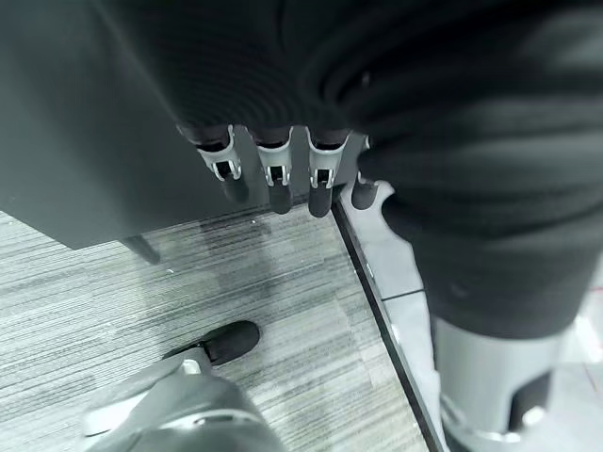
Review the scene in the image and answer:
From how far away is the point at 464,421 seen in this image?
3.21 inches

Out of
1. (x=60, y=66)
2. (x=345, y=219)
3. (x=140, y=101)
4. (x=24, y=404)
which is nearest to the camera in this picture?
(x=60, y=66)

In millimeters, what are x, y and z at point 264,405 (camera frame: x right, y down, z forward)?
(-89, 330, 599)

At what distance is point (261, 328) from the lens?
0.641 m

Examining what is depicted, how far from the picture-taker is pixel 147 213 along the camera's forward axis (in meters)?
0.351

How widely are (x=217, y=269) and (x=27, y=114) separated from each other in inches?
19.59

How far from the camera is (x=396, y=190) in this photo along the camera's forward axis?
6.6 centimetres

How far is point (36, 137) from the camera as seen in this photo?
190 millimetres

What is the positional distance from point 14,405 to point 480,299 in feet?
2.492

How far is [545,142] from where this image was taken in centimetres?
4.1

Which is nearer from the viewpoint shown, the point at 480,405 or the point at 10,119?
the point at 480,405

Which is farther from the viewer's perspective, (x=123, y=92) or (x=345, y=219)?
(x=345, y=219)

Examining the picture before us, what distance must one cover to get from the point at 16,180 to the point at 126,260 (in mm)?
423

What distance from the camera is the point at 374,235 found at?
73.4 cm

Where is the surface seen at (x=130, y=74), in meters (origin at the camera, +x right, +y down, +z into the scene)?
(-0.104, -0.099, 0.172)

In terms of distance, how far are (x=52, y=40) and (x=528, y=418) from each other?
23.8cm

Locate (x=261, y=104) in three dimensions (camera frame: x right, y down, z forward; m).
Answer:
(-0.012, -0.036, 0.077)

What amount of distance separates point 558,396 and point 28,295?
891 millimetres

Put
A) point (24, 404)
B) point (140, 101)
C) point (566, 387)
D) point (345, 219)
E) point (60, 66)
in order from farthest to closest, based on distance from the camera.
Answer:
point (345, 219)
point (24, 404)
point (566, 387)
point (140, 101)
point (60, 66)

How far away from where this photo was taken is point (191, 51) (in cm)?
6.1

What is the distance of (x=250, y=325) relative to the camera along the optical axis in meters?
0.618

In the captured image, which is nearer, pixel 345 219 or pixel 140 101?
pixel 140 101

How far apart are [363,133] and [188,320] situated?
0.621 meters
